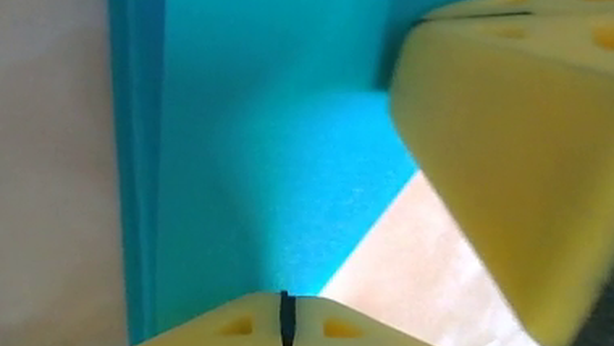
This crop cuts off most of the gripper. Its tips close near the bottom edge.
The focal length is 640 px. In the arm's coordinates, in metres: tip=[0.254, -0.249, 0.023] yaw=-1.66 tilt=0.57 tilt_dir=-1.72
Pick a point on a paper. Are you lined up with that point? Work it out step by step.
Paper: pixel (262, 28)
Going straight down, the gripper lands at: (258, 292)
Offset right in the image ≈ 0.001 m
Offset up in the image ≈ 0.045 m
Image right, in the arm's axes = (cos(yaw), sin(yaw)) = (cos(-1.66), sin(-1.66)) = (-0.089, -0.996)
Image up, in the arm's axes = (-sin(yaw), cos(yaw)) = (0.996, -0.089)
Move = offset right · image right + offset up · image up = 0.001 · (-0.089, -0.996) + 0.045 · (0.996, -0.089) = (0.045, -0.005) m
Target = tip + move = (0.254, -0.249) + (0.045, -0.005) = (0.299, -0.254) m
Distance to move = √(0.045² + (-0.005)²) = 0.045 m
Lined up (within 0.02 m)? 0.045 ≥ 0.02, so no
